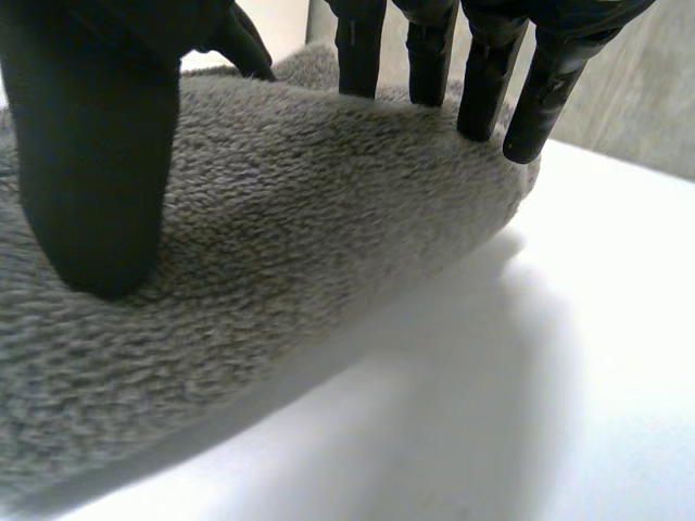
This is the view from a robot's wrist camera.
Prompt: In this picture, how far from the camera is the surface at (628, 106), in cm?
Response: 50

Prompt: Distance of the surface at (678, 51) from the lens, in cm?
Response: 46

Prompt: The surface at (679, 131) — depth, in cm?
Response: 48

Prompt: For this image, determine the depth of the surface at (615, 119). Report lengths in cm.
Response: 52

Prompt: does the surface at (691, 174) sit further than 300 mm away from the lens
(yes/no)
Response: Yes

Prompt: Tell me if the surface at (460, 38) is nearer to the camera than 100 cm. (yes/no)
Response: Yes

